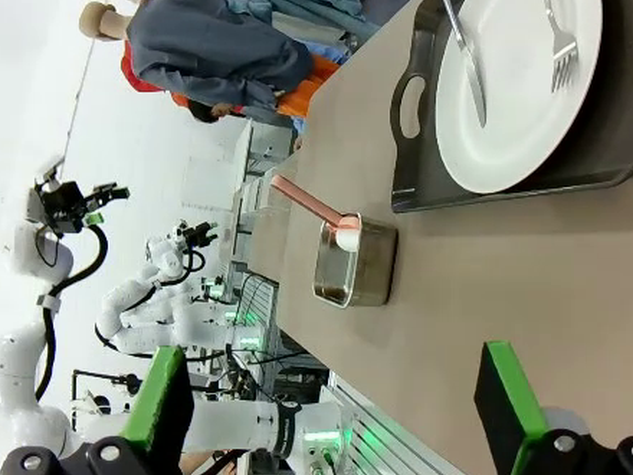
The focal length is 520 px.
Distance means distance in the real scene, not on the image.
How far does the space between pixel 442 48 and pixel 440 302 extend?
0.304 m

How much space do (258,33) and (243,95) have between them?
252 mm

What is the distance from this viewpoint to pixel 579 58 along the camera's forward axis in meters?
0.352

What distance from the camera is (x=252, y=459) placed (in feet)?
7.059

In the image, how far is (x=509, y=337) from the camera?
0.419m

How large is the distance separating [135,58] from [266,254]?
1165mm

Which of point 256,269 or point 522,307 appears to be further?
point 256,269

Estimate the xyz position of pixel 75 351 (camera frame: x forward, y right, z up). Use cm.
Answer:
(433.8, -219.2, -104.7)

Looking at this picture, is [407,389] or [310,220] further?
[310,220]

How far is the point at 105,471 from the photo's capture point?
0.097m

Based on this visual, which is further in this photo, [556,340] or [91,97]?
[91,97]

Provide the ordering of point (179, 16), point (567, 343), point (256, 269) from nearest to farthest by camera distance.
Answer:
point (567, 343) < point (179, 16) < point (256, 269)

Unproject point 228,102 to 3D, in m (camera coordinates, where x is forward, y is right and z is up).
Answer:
(1.855, -0.328, 0.490)

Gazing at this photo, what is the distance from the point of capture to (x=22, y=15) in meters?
3.983

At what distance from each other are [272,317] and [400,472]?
1402 millimetres

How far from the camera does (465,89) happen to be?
1.721ft

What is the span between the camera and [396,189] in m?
0.653

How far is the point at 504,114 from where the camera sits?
45.2 centimetres

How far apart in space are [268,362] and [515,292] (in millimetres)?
1811

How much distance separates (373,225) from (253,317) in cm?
194.4

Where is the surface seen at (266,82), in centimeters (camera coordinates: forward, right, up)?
(190.5, -19.1, 58.0)

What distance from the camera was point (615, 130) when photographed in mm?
329

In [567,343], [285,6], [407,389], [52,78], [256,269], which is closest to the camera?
[567,343]
